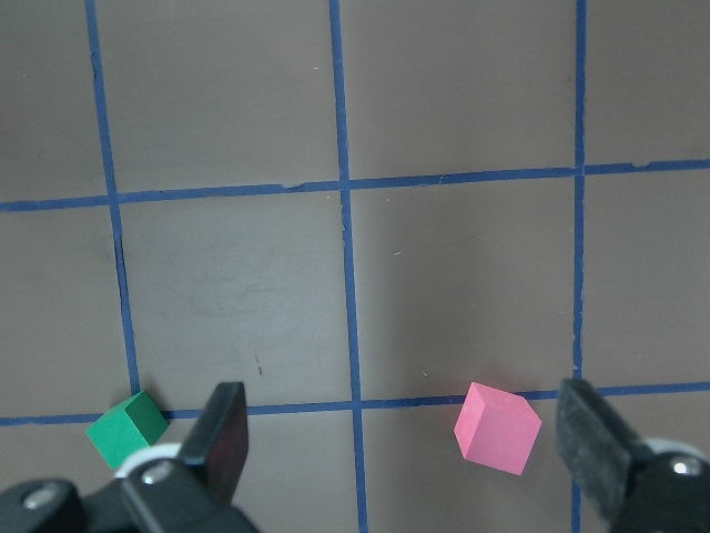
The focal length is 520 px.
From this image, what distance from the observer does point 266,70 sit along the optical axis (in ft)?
1.675

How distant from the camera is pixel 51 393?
22.22 inches

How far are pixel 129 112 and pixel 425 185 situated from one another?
0.306 m

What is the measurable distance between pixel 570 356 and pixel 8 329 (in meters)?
0.603

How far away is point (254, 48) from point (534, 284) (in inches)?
14.56

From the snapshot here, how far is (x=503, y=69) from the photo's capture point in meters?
0.509

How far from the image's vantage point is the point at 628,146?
0.521 metres

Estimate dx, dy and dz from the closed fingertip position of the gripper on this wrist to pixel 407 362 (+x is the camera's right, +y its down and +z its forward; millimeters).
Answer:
(35, 66, 398)

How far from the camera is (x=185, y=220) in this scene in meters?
0.534

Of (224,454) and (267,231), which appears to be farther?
(267,231)

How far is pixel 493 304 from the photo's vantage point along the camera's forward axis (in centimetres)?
54.7

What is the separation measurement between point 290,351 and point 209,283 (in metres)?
0.111

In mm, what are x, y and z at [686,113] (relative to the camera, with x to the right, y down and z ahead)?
(321, -151, 516)

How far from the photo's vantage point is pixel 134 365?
0.559 metres

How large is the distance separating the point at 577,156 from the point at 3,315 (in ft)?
2.039

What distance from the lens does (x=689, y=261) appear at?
1.770ft

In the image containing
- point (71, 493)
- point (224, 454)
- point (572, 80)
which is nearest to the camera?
point (71, 493)

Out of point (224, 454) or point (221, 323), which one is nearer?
point (224, 454)

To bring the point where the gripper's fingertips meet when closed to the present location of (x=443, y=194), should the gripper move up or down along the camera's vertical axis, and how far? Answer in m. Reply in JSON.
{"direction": "up", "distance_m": 0.110}

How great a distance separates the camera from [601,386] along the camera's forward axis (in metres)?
0.561

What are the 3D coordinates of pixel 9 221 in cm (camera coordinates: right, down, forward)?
(-36.7, -4.5, 53.5)

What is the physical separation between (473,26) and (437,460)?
454 mm

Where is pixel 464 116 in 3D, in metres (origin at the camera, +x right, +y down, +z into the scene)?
(0.100, -0.148, 0.516)

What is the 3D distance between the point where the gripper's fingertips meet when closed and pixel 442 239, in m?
0.389

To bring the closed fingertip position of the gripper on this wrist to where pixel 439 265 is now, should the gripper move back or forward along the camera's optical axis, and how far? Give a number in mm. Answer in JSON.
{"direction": "forward", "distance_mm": 381}

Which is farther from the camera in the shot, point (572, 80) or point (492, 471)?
point (492, 471)

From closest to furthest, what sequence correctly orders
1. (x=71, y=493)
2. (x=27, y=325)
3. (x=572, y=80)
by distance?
1. (x=71, y=493)
2. (x=572, y=80)
3. (x=27, y=325)
